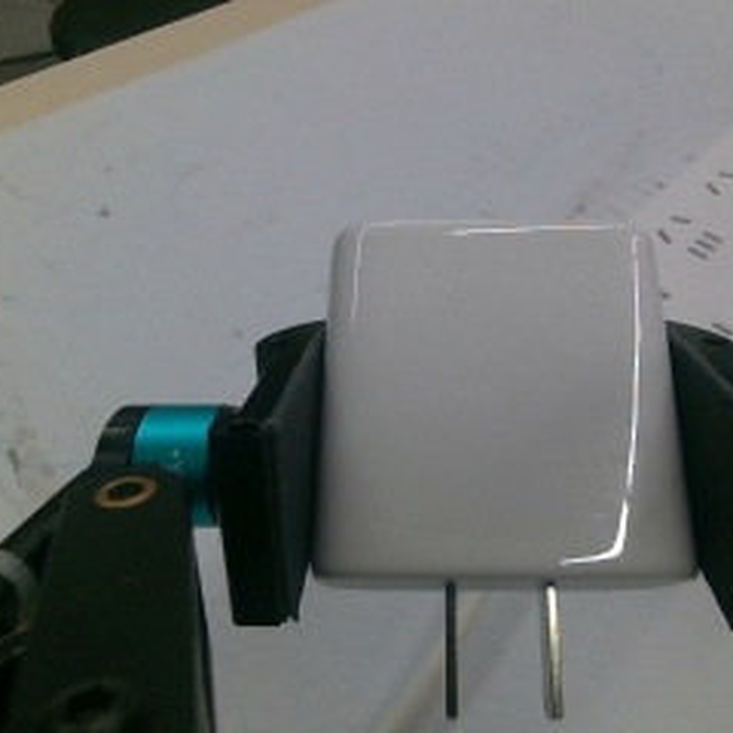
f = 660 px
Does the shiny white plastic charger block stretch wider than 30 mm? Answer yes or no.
Yes
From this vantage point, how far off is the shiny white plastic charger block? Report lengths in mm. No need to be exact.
92
